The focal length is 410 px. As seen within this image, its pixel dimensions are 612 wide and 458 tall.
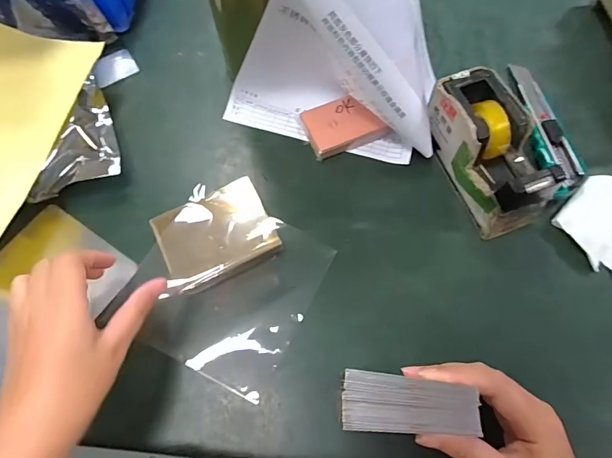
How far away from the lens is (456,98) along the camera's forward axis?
364 mm

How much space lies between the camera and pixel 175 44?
0.502m

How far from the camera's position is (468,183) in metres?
0.384

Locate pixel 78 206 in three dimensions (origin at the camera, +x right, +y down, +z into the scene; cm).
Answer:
(-23.3, -2.3, 42.0)

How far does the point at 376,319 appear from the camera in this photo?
0.376 m

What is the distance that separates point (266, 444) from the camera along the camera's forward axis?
32.9 centimetres

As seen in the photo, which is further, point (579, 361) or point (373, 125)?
point (373, 125)

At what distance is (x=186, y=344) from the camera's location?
36.3 cm

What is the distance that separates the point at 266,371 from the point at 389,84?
274mm

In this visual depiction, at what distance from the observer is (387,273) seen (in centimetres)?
38.6

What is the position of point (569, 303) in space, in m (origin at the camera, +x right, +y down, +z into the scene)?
(0.228, 0.064, 0.355)

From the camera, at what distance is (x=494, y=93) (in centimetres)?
36.5

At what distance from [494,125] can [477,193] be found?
0.062 m

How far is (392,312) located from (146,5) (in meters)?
0.495

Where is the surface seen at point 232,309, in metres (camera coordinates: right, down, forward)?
(-0.067, 0.073, 0.374)

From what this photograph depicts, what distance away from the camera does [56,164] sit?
404 millimetres

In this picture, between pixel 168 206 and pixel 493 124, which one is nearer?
pixel 493 124

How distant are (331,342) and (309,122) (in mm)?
228

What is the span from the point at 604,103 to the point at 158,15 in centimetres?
53.2

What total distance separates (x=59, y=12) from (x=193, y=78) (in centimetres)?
17.3

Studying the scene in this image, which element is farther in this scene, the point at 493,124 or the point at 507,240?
the point at 507,240
